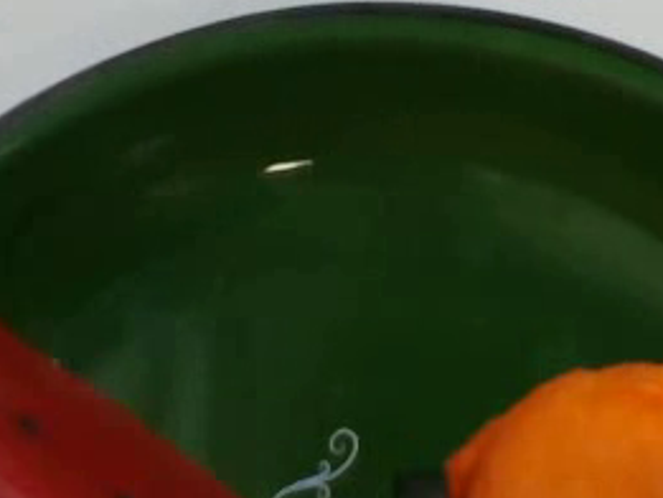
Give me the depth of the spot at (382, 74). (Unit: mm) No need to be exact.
283mm.
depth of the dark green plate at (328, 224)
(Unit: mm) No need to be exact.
293mm.
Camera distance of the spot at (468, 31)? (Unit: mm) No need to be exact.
277mm.
